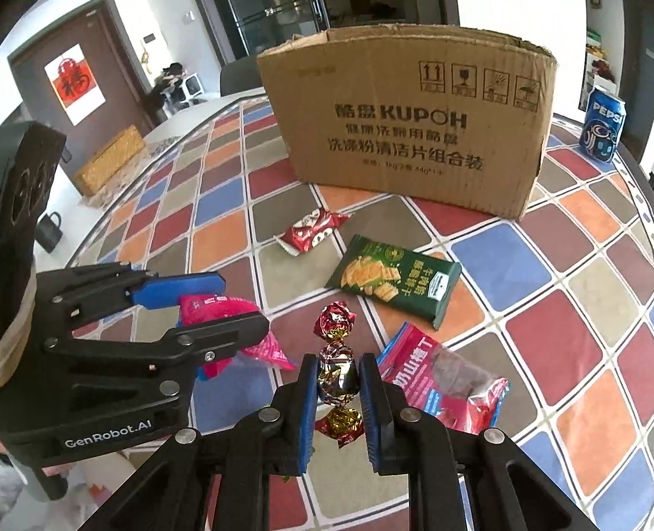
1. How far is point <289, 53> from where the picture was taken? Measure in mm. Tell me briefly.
The z-distance from the camera to point <289, 53> is 168mm.
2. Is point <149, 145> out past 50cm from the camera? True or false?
true
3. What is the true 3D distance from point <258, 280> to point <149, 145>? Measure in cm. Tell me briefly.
A string stretched from point <258, 280> to point <149, 145> would measure 80.7cm.
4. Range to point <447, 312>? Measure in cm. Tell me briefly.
The estimated depth of point <447, 312> from the camera is 17.1cm.
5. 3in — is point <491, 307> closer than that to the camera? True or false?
false
